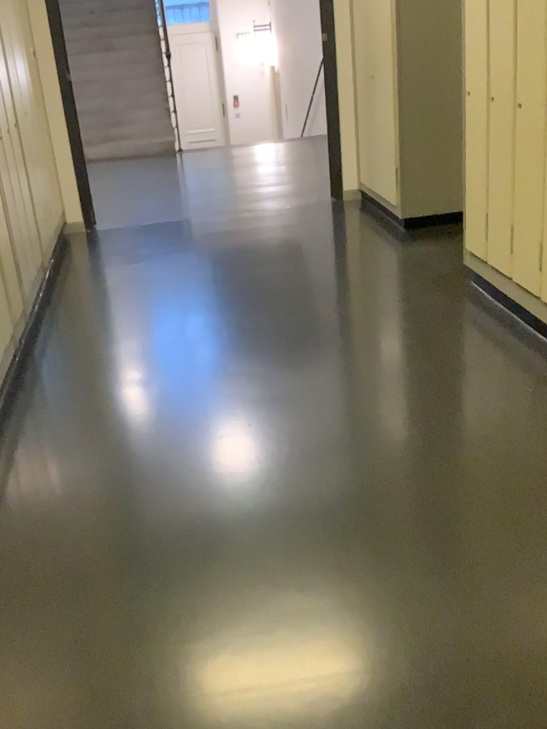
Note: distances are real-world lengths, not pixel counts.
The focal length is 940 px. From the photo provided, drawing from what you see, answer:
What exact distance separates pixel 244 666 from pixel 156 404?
1754mm

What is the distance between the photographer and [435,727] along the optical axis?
2007 mm

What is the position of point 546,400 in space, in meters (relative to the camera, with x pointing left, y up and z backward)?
(-1.04, -0.14, -3.58)

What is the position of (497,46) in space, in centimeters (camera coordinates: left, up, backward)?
(-98, 139, -422)

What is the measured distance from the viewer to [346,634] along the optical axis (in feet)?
7.73

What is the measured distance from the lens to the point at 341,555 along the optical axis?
2.71 m

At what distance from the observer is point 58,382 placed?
423 cm

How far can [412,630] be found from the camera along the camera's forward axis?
7.68ft

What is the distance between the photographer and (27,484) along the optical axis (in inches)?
131

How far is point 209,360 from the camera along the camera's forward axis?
4305 millimetres

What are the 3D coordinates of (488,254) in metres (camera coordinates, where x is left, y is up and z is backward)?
(-1.07, 0.55, -4.74)

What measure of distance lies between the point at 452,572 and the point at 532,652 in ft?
1.29

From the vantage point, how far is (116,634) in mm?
2436

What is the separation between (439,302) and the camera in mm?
4870

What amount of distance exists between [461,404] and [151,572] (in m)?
1.48
